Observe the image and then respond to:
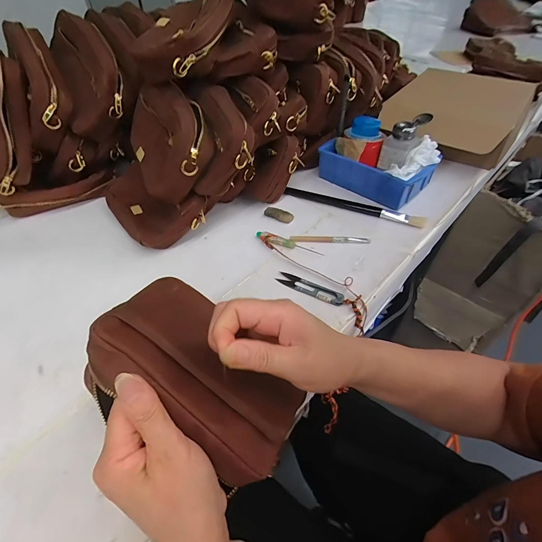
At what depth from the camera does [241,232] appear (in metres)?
0.565

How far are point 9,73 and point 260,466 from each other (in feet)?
2.146

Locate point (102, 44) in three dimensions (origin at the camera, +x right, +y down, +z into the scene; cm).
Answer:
(-27.3, -36.6, 52.4)

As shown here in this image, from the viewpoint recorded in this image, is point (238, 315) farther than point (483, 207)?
No

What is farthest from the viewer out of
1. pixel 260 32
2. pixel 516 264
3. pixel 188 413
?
pixel 516 264

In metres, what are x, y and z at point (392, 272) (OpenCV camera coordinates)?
(0.181, 0.003, 0.481)

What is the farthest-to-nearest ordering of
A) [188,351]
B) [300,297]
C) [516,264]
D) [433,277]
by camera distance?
[433,277]
[516,264]
[300,297]
[188,351]

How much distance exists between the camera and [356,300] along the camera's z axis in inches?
17.19

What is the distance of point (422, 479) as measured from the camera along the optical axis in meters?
0.438

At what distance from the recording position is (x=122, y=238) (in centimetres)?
54.7

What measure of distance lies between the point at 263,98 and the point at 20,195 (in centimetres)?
45.1

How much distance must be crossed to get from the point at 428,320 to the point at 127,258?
3.009 feet

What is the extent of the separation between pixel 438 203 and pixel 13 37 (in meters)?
0.879

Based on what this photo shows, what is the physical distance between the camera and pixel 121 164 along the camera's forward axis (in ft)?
2.247

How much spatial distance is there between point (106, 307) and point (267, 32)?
48.7 centimetres

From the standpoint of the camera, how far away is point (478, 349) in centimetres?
98.6

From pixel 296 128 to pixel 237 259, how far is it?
24.9 cm

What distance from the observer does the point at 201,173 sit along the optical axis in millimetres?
475

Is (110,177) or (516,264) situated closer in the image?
(110,177)

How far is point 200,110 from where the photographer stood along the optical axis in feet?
1.583

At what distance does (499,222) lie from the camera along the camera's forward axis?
774mm

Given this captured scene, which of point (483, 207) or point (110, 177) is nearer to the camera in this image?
point (110, 177)

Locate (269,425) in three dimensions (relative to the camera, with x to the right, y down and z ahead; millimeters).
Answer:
(-1, 120, 251)
